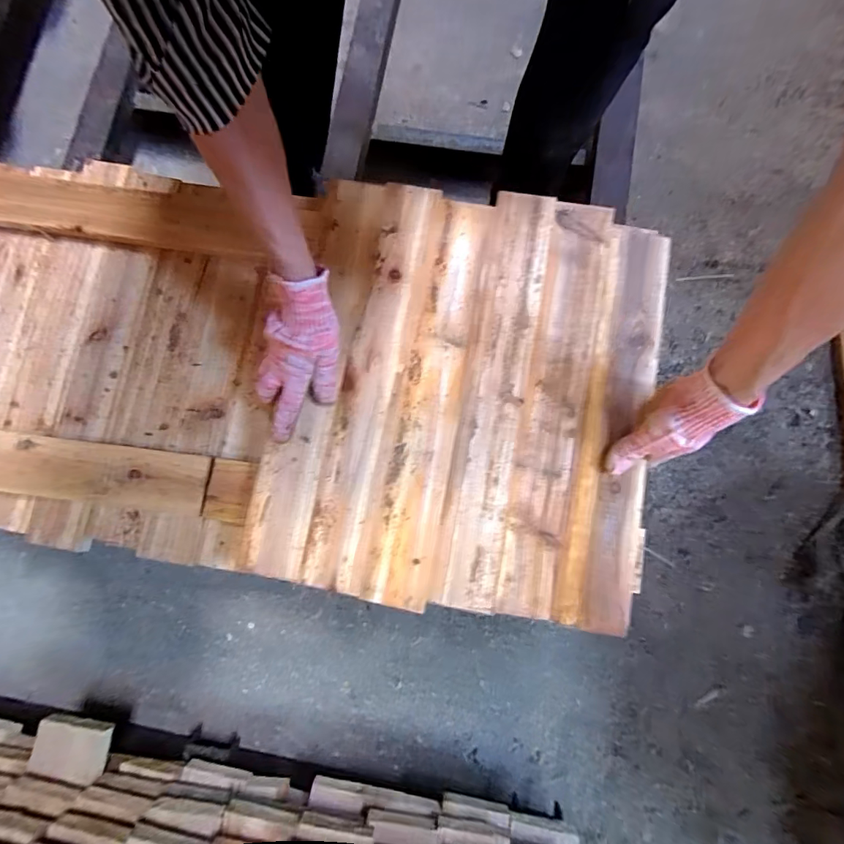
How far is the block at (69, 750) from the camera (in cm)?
50.5
